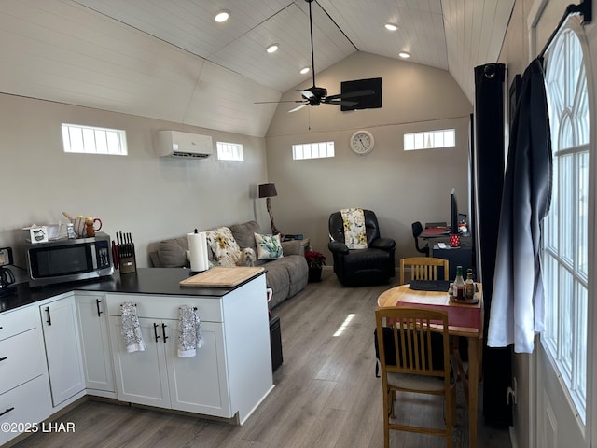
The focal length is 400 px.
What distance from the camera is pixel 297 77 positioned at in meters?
6.39

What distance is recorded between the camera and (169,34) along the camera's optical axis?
385 cm

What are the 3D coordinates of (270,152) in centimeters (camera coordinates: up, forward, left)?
(129, 724, 51)

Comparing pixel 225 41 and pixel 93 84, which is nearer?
pixel 93 84

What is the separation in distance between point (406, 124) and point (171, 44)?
3751mm

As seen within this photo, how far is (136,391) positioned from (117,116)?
2.79m

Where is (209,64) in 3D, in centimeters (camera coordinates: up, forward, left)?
(189, 477, 106)

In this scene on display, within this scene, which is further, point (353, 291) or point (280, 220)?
point (280, 220)

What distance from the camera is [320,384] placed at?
321cm

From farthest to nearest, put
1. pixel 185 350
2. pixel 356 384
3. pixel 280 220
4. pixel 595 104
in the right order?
1. pixel 280 220
2. pixel 356 384
3. pixel 185 350
4. pixel 595 104

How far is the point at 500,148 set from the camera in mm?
2367

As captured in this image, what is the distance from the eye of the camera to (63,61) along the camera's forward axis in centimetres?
333

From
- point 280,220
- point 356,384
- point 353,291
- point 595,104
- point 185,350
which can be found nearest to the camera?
point 595,104

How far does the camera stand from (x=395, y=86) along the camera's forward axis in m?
6.27

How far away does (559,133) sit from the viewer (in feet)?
4.94

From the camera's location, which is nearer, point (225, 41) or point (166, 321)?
point (166, 321)

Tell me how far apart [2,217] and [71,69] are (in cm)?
136

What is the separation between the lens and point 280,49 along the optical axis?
5.23 meters

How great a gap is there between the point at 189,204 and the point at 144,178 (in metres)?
0.84

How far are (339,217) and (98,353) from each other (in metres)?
4.23

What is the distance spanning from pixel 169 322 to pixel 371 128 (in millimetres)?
4864

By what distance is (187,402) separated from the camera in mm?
2744

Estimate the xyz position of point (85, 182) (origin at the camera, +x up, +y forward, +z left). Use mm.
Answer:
(399, 3855, 2051)
